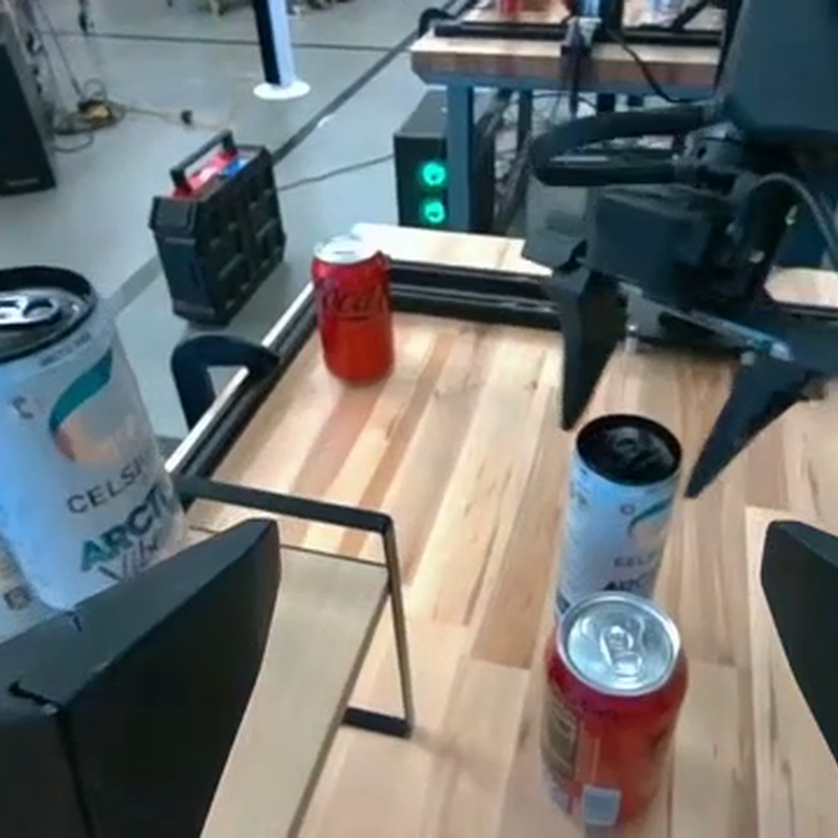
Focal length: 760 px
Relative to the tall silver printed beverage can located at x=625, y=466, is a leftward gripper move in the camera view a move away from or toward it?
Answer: away from
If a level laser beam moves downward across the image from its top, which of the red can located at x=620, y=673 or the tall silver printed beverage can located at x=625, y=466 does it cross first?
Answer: the tall silver printed beverage can
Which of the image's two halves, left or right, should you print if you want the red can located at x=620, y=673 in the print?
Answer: right
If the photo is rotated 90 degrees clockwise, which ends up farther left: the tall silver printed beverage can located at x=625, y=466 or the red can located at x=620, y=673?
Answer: the red can
